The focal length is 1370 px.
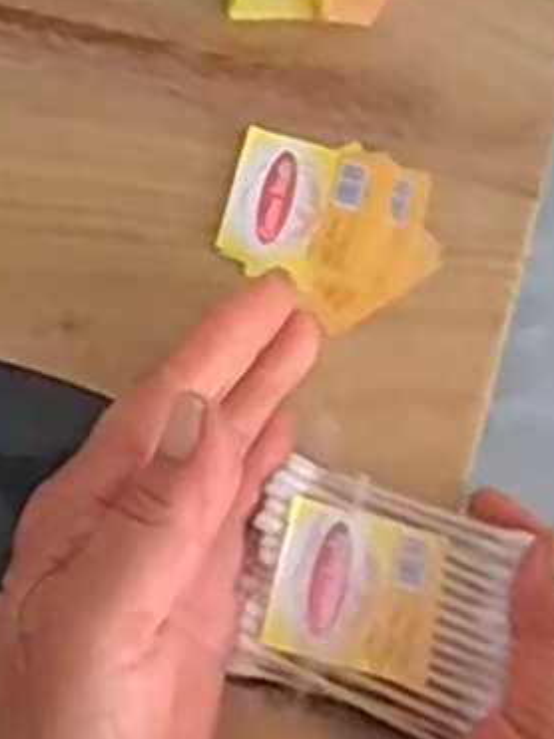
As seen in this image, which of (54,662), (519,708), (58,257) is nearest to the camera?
(54,662)

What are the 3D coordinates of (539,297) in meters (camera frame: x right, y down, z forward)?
(0.085, -0.024, 0.452)

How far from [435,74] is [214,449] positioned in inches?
6.47

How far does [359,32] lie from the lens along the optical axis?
16.28 inches

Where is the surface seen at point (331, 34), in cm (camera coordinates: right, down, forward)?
(1.7, -10.3, 41.4)

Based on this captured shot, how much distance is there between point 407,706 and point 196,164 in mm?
160

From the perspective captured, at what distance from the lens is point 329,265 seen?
1.286 ft

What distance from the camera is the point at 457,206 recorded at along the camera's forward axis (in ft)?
1.31

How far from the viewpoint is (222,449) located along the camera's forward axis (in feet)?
1.00

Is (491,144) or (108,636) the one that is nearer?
(108,636)

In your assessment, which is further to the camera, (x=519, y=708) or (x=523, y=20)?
(x=523, y=20)

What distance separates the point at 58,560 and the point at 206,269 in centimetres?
11.9

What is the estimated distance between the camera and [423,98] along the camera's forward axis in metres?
0.41

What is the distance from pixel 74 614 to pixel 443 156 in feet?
0.61

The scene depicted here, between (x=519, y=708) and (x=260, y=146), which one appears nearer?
(x=519, y=708)

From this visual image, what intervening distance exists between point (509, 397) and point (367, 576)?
10.2 cm

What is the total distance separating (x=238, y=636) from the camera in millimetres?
359

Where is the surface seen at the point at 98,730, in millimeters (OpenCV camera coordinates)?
(-37, 73, 287)

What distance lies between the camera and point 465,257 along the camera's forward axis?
39.8 cm

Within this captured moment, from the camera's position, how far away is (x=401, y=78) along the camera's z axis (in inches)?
16.18

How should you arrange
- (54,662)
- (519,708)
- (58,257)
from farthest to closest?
(58,257) > (519,708) > (54,662)

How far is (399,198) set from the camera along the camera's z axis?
0.40 meters
